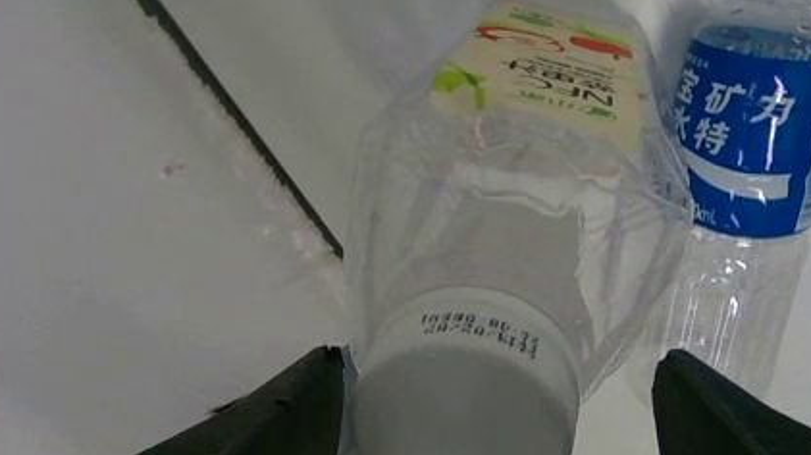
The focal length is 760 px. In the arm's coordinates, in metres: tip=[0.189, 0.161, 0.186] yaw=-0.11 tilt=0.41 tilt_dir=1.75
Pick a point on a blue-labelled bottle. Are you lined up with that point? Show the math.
Blue-labelled bottle: pixel (763, 118)
Spot straight below the gripper: (496, 362)
Error right in the picture ≈ 0.075 m
Error up in the picture ≈ 0.009 m
Picture right, in the arm's axes = (cos(yaw), sin(yaw)) = (cos(-0.11), sin(-0.11)) = (0.994, -0.110)
Picture up, in the arm's axes = (-sin(yaw), cos(yaw)) = (0.110, 0.994)
Move = error right × picture right + error up × picture up = 0.075 × (0.994, -0.110) + 0.009 × (0.110, 0.994) = (0.076, 0.001) m
New position = tip + move = (0.189, 0.161) + (0.076, 0.001) = (0.265, 0.162) m
Distance to move = √(0.076² + 0.001²) = 0.076 m
Lined up (within 0.02 m)? 0.076 ≥ 0.02, so no
